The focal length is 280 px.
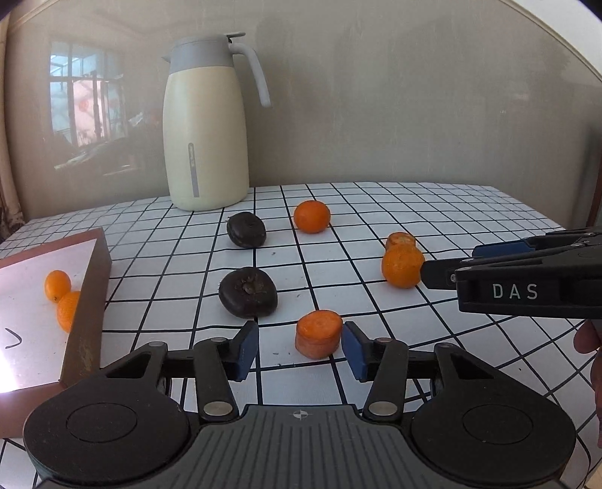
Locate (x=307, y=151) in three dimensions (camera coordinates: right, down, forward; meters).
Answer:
(0.011, -0.206, 0.507)

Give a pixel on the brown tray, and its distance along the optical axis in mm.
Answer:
[88,301], 163 mm

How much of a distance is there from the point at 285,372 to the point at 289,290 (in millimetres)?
84

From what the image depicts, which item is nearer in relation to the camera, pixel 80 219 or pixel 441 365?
pixel 441 365

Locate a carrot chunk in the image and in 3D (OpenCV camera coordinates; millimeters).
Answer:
(318,338), at (10, 46, 159)

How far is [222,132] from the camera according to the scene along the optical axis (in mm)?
356

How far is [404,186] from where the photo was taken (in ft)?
1.671

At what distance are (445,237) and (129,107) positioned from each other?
0.582 meters

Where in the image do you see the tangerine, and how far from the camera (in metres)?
(402, 265), 0.221 metres

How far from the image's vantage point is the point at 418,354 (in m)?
0.092

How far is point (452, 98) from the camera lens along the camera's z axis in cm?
47.7

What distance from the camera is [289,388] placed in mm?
153

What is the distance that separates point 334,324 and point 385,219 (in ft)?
0.793

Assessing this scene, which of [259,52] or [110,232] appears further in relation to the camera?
[259,52]

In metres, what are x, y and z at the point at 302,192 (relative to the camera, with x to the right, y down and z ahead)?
(0.002, -0.115, 0.468)

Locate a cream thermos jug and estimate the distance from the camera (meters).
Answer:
(206, 131), 0.343 meters

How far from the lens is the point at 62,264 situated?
231mm

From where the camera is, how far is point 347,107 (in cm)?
47.4

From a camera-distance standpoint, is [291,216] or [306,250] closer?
[306,250]

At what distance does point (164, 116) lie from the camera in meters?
0.339

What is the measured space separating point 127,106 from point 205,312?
467 mm
